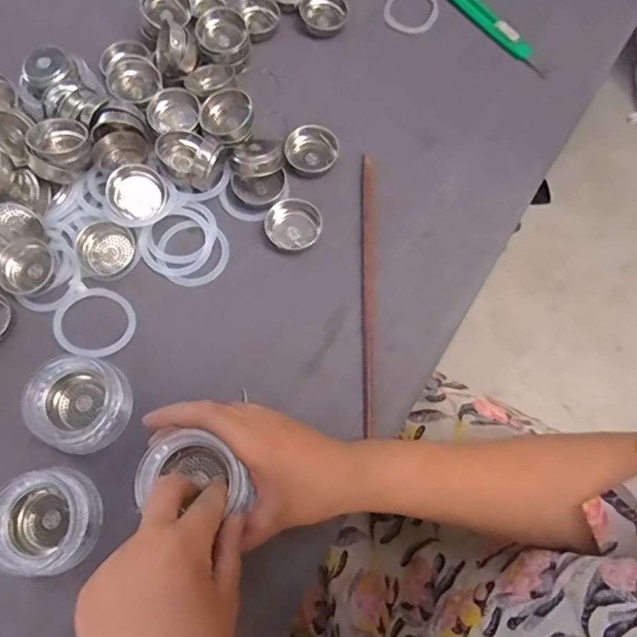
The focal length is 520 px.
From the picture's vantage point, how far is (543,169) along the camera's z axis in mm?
450

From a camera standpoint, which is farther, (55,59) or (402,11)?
(402,11)

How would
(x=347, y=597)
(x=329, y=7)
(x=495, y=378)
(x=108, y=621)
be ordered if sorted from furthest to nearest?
(x=495, y=378) > (x=329, y=7) > (x=347, y=597) > (x=108, y=621)

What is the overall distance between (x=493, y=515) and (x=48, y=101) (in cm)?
46.0

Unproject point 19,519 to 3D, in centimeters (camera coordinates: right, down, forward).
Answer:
(-19.7, 13.3, 33.2)

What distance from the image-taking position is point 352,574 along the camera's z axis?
18.03 inches

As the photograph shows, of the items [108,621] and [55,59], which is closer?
[108,621]

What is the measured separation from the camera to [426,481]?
1.060 feet

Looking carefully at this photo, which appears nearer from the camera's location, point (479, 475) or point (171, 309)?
point (479, 475)

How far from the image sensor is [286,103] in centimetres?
46.9

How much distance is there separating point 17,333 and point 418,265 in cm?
32.0

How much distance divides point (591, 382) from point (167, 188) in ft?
3.231

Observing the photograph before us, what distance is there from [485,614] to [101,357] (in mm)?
310

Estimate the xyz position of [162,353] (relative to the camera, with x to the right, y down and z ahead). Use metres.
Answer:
(-0.120, 0.027, 0.395)

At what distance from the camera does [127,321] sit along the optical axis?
1.302ft

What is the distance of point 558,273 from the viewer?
117.2cm

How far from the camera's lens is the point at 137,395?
0.381m

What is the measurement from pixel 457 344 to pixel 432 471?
0.813 metres

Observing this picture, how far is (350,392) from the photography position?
0.383 metres

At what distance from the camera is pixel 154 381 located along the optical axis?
1.271ft

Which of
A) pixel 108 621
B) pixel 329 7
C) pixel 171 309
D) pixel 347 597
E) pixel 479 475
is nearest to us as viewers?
pixel 108 621

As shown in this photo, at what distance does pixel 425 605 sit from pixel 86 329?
0.328 meters

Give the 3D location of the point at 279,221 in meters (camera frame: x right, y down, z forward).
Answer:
(-0.031, -0.076, 0.408)
